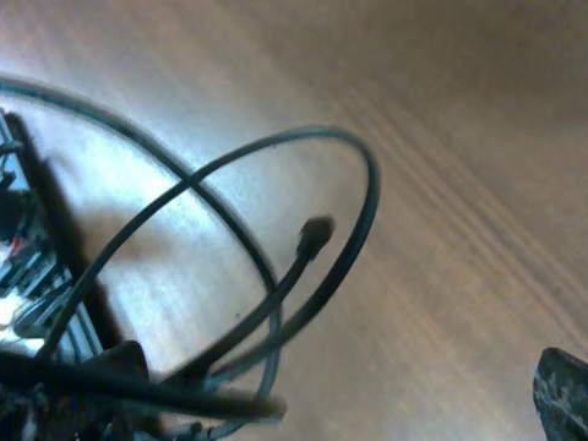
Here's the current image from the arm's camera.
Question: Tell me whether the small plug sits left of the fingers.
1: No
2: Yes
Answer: 2

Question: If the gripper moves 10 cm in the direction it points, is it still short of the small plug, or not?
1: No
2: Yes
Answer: 2

